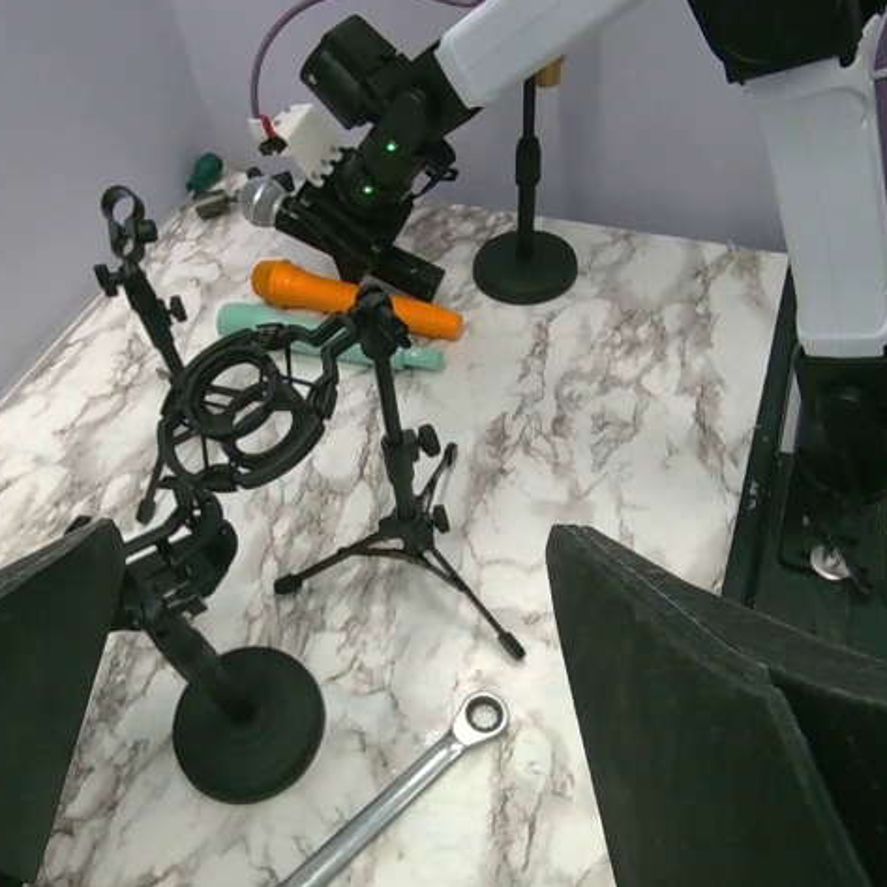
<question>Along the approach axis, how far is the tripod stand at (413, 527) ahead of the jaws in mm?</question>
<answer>221mm</answer>
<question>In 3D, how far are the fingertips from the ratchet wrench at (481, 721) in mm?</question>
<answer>405mm</answer>
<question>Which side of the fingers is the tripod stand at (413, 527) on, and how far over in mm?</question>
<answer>38mm to the right</answer>
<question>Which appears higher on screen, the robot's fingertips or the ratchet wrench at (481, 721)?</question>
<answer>the robot's fingertips</answer>
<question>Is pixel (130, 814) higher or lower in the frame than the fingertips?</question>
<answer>lower</answer>
